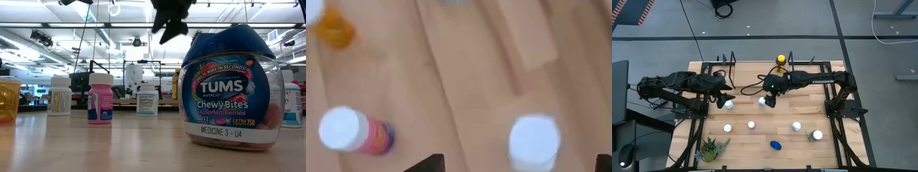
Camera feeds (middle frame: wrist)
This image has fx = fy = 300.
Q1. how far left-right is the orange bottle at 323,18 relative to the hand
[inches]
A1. left: 8 in

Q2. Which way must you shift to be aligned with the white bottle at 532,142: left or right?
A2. right

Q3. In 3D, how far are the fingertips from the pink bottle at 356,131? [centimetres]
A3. roughly 20 cm

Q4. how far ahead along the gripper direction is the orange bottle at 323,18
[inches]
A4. roughly 9 in

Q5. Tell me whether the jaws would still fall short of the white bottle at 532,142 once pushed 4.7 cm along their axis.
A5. yes

